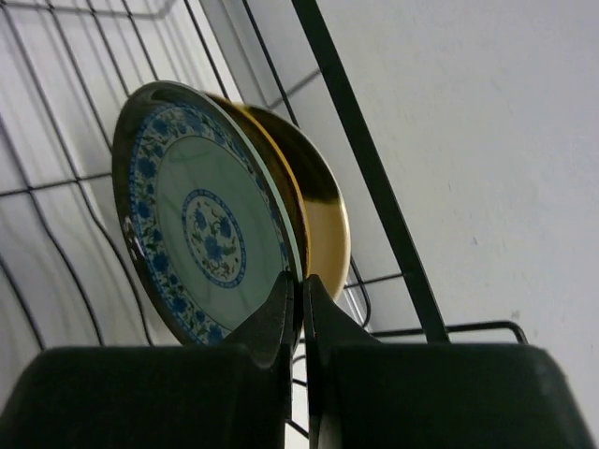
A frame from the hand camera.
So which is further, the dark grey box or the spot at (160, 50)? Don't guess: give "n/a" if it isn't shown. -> n/a
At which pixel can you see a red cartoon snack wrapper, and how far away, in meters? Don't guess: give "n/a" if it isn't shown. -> n/a
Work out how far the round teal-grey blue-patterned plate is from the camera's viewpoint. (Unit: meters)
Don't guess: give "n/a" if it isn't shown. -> 0.194 m.
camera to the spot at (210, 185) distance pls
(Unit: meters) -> 0.179 m.
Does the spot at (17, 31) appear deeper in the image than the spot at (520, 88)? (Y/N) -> N.
